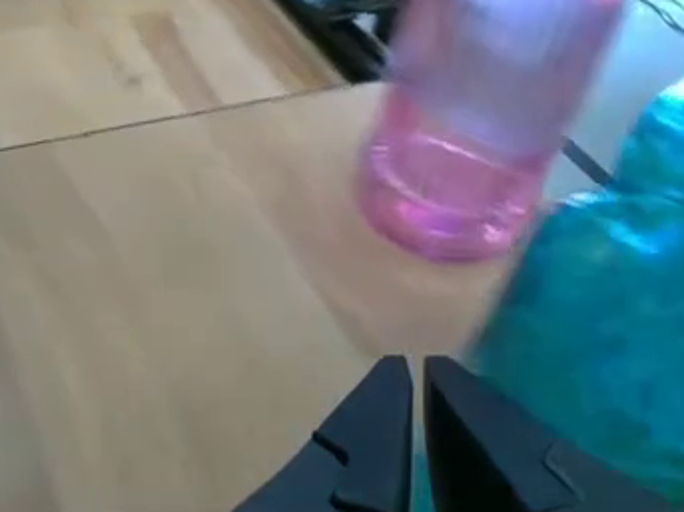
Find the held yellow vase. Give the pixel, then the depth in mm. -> I can't spot any held yellow vase.
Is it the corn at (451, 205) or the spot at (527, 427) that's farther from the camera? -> I don't see the corn anywhere in the frame.
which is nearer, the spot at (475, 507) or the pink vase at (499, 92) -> the spot at (475, 507)
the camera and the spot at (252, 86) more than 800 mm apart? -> no
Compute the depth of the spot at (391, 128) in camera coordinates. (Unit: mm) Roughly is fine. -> 209 mm
